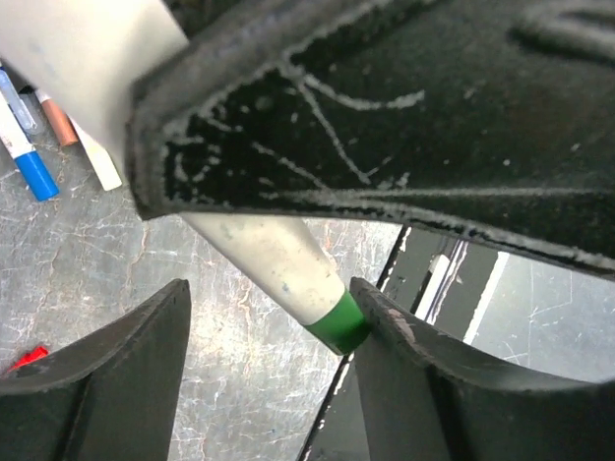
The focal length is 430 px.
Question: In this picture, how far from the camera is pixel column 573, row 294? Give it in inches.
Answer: 19.9

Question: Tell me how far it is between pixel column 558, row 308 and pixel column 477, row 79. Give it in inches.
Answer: 21.1

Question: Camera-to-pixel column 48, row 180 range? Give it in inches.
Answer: 10.4

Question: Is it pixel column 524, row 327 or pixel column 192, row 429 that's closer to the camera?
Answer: pixel column 192, row 429

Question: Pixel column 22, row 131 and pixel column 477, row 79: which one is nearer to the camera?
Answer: pixel column 477, row 79

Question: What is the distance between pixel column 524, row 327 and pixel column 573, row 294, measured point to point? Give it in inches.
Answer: 3.1

